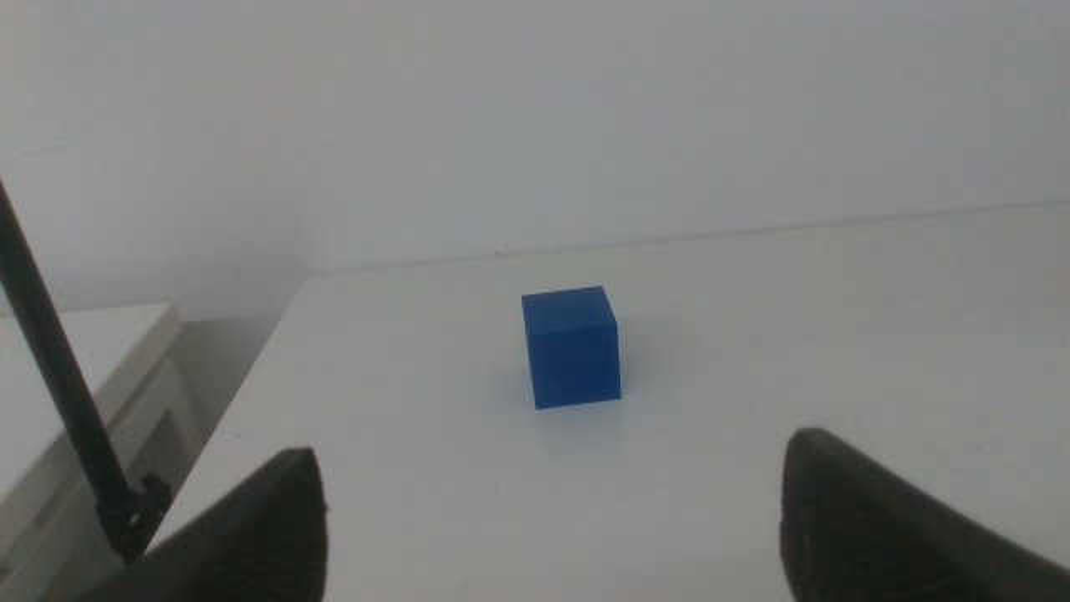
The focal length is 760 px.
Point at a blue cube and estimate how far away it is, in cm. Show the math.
Pixel: (570, 348)
Edges: (566, 289), (580, 404)
Size in pixels = sqrt((580 - 566)^2 + (404 - 289)^2) = 116 px
Actual size: about 6.8 cm
Distance from the camera = focal length * actual size / size in pixels = 760 * 6.8 / 116 = 44.6 cm
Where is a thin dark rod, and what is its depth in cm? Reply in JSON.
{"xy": [61, 385], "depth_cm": 41.0}
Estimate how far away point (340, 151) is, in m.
0.600
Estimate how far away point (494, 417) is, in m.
0.443
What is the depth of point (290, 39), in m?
0.561
